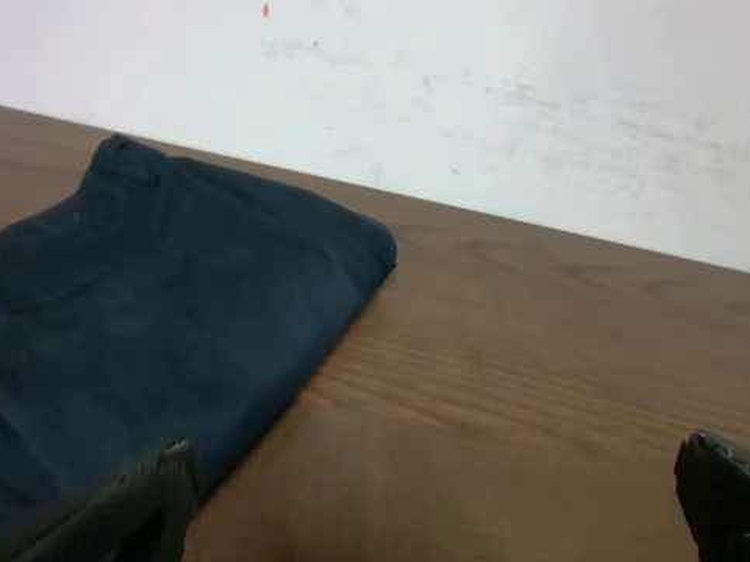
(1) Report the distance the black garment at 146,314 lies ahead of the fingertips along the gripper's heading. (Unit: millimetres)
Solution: Ignoring sideways offset, the black garment at 146,314 is ahead of the fingertips along the gripper's pointing direction by 177 mm.
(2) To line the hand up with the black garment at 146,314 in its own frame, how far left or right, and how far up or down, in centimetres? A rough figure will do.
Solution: The alignment correction needed for the black garment at 146,314 in the gripper frame is 17 cm to the left and 7 cm down.
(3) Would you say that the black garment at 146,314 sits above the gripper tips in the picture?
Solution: Yes.
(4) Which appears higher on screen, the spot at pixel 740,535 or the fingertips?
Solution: In the picture, the fingertips appear higher than the spot at pixel 740,535.
